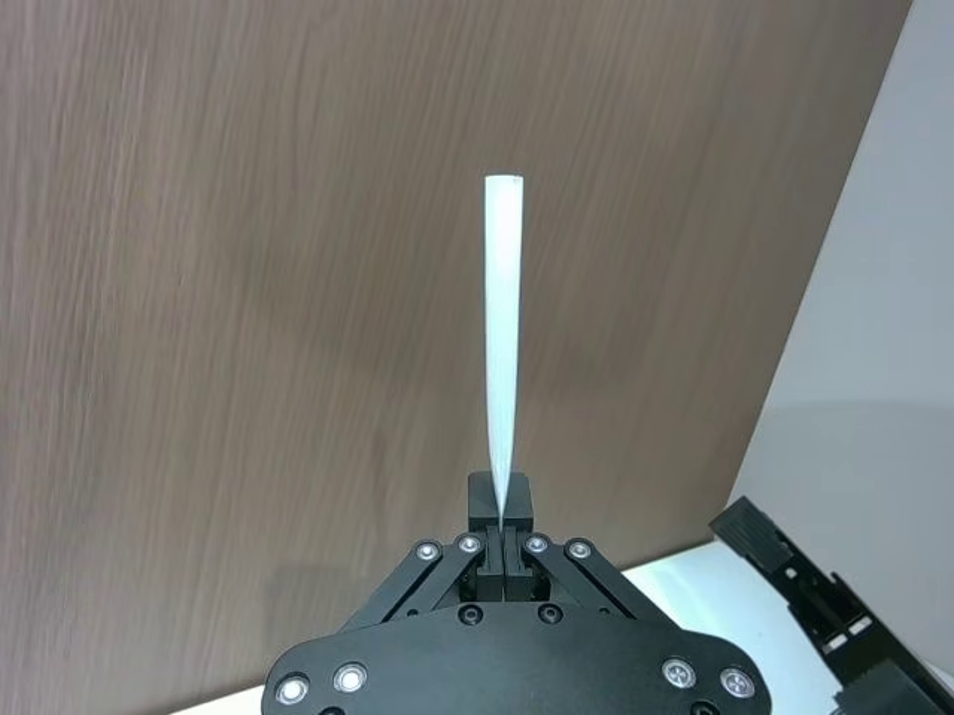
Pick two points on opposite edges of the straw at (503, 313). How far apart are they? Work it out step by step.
True span ≈ 9.1 cm
Edges: (503, 175), (503, 511)
Apparent span = 511 - 175 = 336 px
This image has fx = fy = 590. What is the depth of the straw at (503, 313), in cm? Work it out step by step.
Depth = focal length × true span / apparent span = 590 × 9.1 / 336 = 16.0 cm
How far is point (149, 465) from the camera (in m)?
0.285
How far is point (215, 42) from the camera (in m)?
0.246
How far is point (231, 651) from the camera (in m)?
0.352
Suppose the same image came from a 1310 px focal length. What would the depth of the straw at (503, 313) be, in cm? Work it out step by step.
Depth = focal length × true span / apparent span = 1310 × 9.1 / 336 = 35.5 cm
